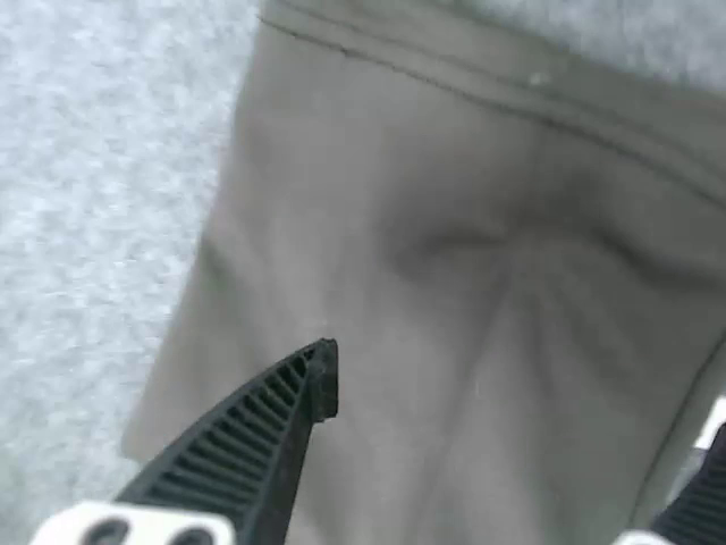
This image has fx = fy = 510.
| nearest to cam (the spot at 102,56|the olive shirt at 454,227) | The olive shirt at 454,227. |
| the spot at 703,165 range from camera | 15 centimeters. |
| the spot at 543,139–the olive shirt at 454,227 distance | 4 centimeters. |
